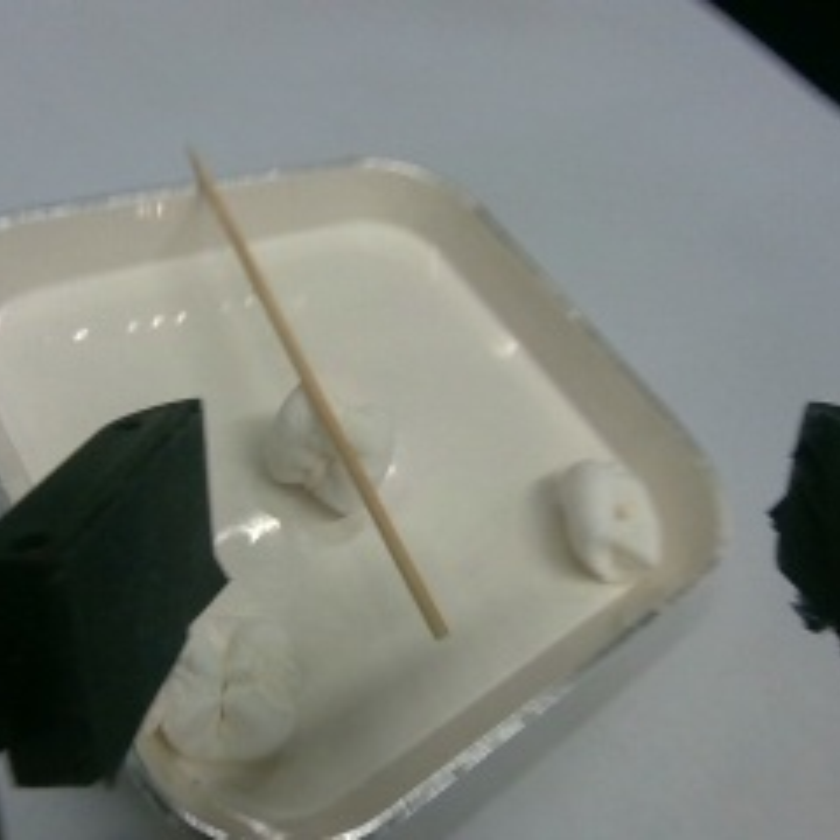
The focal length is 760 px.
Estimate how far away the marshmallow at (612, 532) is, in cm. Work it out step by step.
True size ≈ 3.1 cm
Edge pixels: (588, 459), (628, 578)
Size in pixels = √((628 − 588)² + (578 − 459)²) = 126 px
Distance = focal length × true size ÷ size in pixels = 760 × 3.1 ÷ 126 = 18.7 cm
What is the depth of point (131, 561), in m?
0.074
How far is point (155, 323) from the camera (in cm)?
18.8
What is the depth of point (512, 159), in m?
0.290
